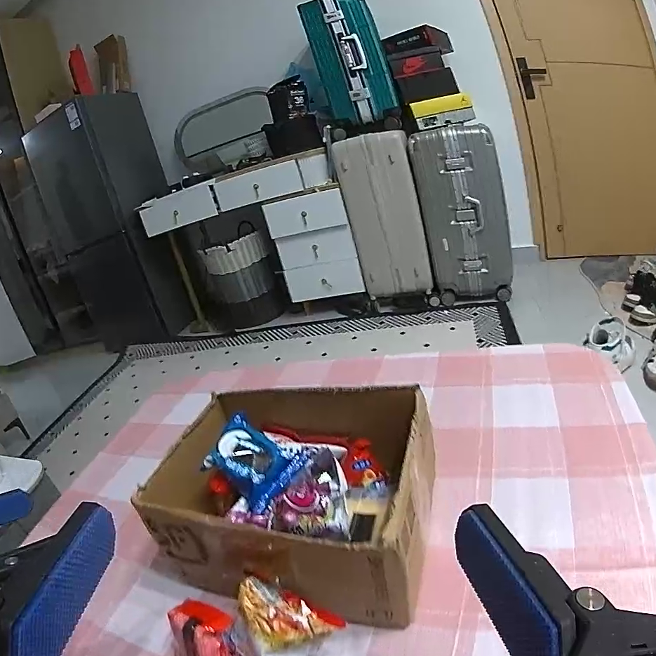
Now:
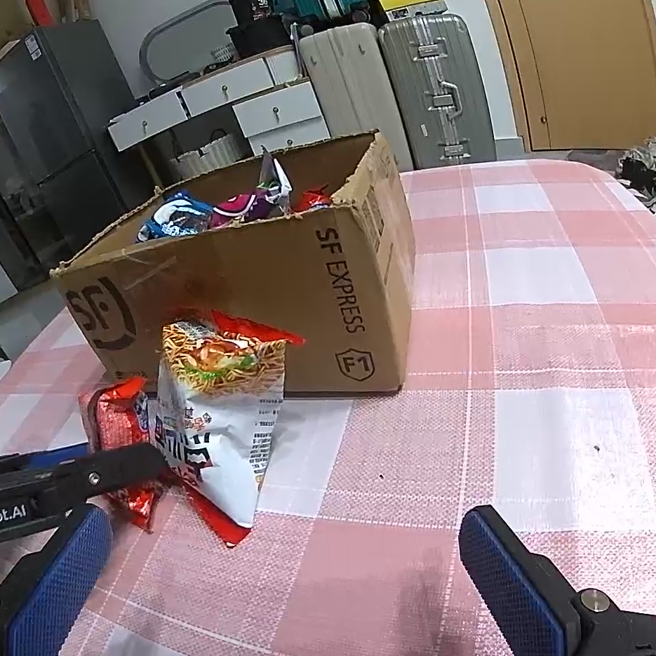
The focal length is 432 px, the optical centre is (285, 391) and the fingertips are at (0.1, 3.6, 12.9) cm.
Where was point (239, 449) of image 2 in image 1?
out of view
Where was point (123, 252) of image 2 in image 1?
[207, 519]
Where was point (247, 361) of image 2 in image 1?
[306, 637]
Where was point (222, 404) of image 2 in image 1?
[284, 652]
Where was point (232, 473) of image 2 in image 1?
out of view
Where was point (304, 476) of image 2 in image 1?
out of view
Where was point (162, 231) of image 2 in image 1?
[226, 465]
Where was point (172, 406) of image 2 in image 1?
[246, 643]
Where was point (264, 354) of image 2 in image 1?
[319, 634]
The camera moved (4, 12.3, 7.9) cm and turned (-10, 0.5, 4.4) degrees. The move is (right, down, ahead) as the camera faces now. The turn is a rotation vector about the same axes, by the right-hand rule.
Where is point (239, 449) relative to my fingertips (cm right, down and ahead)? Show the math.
Match in image 1: out of view, so can't triangulate
Depth by eye ≈ 21.0 cm
Right of the camera = (x − centre x) × depth ÷ focal length = (239 − 285) × 21.0 ÷ 432 = -2.2 cm
Down from the camera = (y − centre y) × depth ÷ focal length = (449 − 391) × 21.0 ÷ 432 = 2.8 cm
From the fingertips = (right, down, depth) − fingertips = (-2.2, 2.8, 21.0) − (0.1, 3.6, 12.9) = (-2.3, -0.8, 8.1) cm
Between the fingers? no
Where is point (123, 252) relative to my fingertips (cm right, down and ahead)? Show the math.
Match in image 1: (207, 519)
Lens distortion: too large to triangulate
Depth by eye ≈ 22.7 cm
Right of the camera ≈ -9.3 cm
Down from the camera ≈ -8.0 cm
From the fingertips = (right, down, depth) − fingertips = (-9.3, -8.0, 22.7) − (0.1, 3.6, 12.9) = (-9.4, -11.6, 9.8) cm
Between the fingers? no
